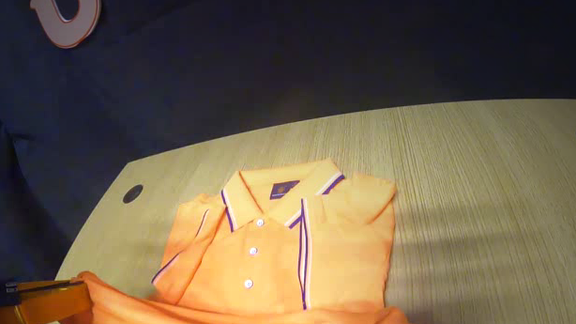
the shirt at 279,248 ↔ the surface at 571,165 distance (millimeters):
372
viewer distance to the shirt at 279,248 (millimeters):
308
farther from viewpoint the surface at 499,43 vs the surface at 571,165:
surface at 499,43
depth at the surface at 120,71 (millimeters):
498
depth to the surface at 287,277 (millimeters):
271
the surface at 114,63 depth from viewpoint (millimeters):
485
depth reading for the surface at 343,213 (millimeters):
315
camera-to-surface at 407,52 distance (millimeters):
396
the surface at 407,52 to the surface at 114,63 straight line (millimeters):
516
